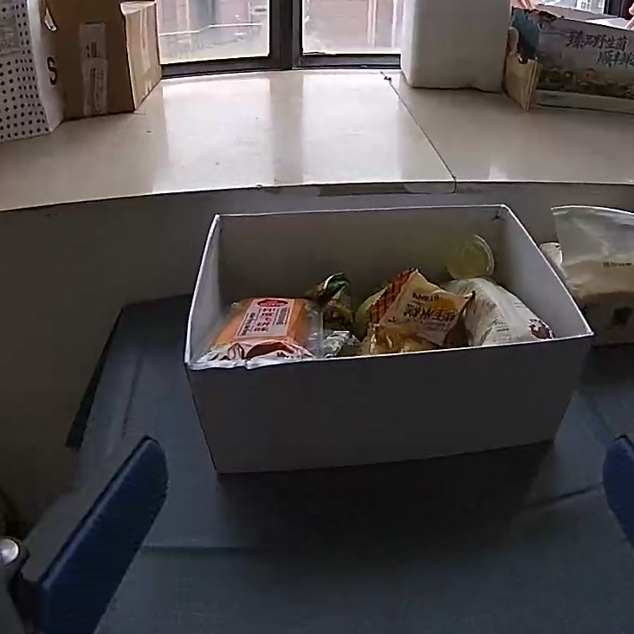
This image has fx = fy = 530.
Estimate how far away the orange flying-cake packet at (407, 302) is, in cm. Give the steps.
Actual span ≈ 7.1 cm
Endpoints: (381, 292), (456, 323)
Span in pixels = √((456 - 381)² + (323 - 292)²) = 81 px
Depth = focal length × actual span / span in pixels = 530 × 7.1 / 81 = 46.5 cm
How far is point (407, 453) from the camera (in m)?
0.41
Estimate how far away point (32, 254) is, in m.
0.50
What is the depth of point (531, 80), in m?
0.77
